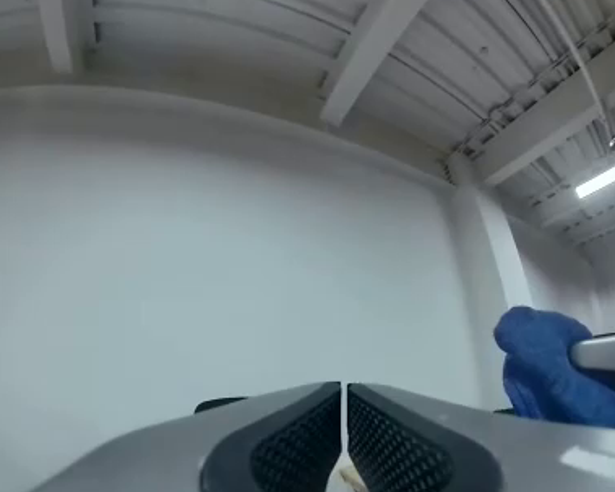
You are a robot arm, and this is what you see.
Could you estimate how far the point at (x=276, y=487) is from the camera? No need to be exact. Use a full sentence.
The distance between the lens and the point at (x=276, y=487) is 6 centimeters.
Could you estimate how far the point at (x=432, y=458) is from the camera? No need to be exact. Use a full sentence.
The distance between the lens and the point at (x=432, y=458) is 5 centimeters.
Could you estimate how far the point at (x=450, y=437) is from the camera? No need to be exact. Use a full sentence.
The distance between the lens and the point at (x=450, y=437) is 5 centimeters.
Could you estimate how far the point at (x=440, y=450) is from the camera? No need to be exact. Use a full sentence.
The distance between the lens and the point at (x=440, y=450) is 5 centimeters.
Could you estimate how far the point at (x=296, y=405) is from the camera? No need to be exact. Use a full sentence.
The distance between the lens and the point at (x=296, y=405) is 8 centimeters.
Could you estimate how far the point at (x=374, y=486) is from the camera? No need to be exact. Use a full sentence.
The distance between the lens and the point at (x=374, y=486) is 7 centimeters.
